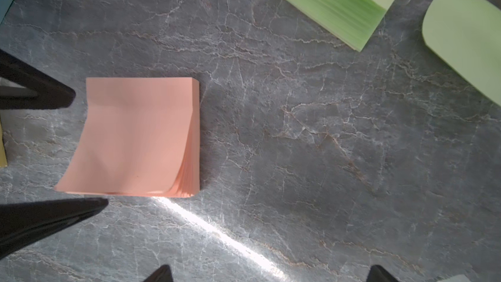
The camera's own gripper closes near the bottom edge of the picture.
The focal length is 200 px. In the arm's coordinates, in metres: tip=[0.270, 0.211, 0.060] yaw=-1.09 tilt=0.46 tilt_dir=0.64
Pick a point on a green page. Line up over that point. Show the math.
Green page: at (471, 34)
Where the gripper would land: (275, 236)
Gap right in the image ≈ 0.127 m
Gap up in the image ≈ 0.130 m
Image right, in the arm's axes = (cos(yaw), sin(yaw)) = (cos(-1.09), sin(-1.09)) = (0.462, -0.887)
Image up, in the arm's axes = (-sin(yaw), cos(yaw)) = (0.887, 0.462)
Move = gap right * image right + gap up * image up = 0.127 * (0.462, -0.887) + 0.130 * (0.887, 0.462) = (0.174, -0.053) m
Goal = tip + move = (0.270, 0.211) + (0.174, -0.053) = (0.444, 0.158) m
Distance to move = sqrt(0.174^2 + (-0.053)^2) = 0.182 m
Lined up already (within 0.02 m)? 0.182 >= 0.02, so no
